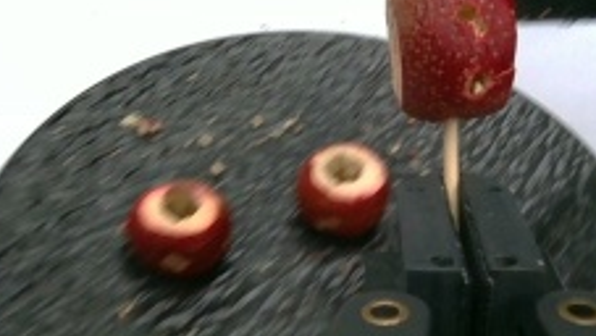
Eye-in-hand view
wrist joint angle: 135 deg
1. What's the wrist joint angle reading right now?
The wrist joint angle reads 135 deg.
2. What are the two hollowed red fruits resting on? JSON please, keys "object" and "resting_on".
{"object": "two hollowed red fruits", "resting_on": "dark round surface"}
3. From where this photo was taken, how far away is the plate seen at [32, 255]? In millimeters, please.
171 mm
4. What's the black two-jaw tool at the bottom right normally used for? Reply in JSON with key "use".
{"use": "gripping and holding objects"}
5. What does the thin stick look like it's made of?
The thin stick looks like it's made of wood or bamboo.
